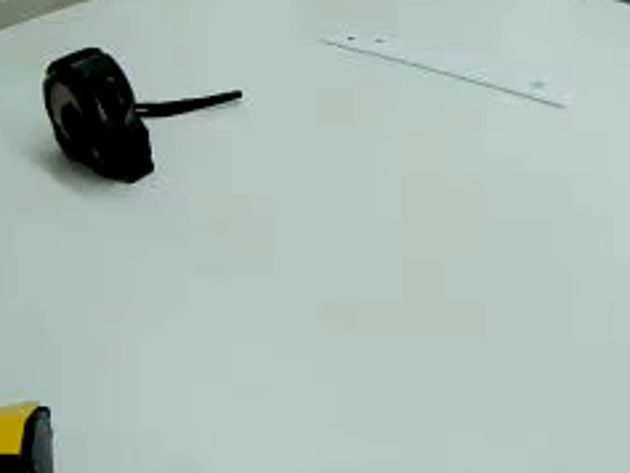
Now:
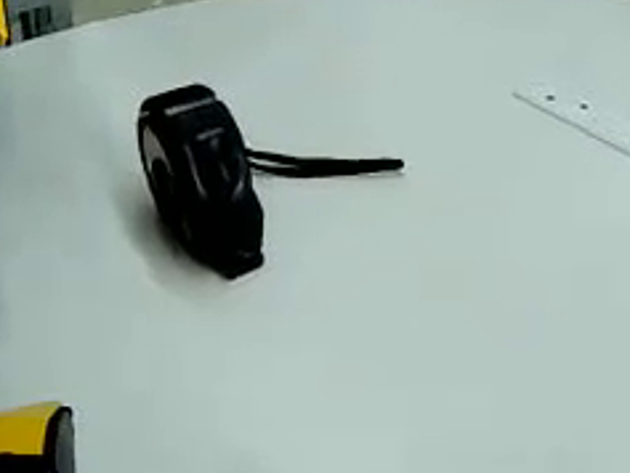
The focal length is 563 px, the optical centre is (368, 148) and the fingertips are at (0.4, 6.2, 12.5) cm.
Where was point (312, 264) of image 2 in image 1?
[190, 165]
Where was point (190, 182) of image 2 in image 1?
[96, 115]
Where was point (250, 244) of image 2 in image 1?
[144, 154]
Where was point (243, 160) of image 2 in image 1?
[131, 96]
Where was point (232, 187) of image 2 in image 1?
[125, 115]
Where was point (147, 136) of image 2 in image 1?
[56, 90]
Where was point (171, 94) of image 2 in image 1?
[72, 55]
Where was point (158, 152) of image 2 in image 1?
[67, 99]
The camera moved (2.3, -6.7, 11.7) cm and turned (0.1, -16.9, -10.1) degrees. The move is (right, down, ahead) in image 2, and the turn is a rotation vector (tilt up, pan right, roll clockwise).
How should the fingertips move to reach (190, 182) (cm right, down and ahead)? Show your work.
Same point in image 1: (96, 115)
Lens distortion: too large to triangulate
Depth by eye ~ 29.3 cm
Right of the camera ~ -9.6 cm
Down from the camera ~ 1.8 cm
Offset = (right, down, depth) - fingertips = (-9.6, 1.8, 29.3) - (0.4, 6.2, 12.5) = (-10.0, -4.4, 16.8) cm
Between the fingers? no
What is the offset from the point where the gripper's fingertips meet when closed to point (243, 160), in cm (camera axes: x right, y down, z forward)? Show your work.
Same point in image 1: (131, 96)
Lens distortion: too large to triangulate
Depth by eye ~ 30.5 cm
Right of the camera = (x - centre x) * depth / focal length = (243 - 368) * 30.5 / 563 = -6.8 cm
Down from the camera = (y - centre y) * depth / focal length = (160 - 148) * 30.5 / 563 = 0.7 cm
Offset = (right, down, depth) - fingertips = (-6.8, 0.7, 30.5) - (0.4, 6.2, 12.5) = (-7.2, -5.5, 18.0) cm
Between the fingers? no
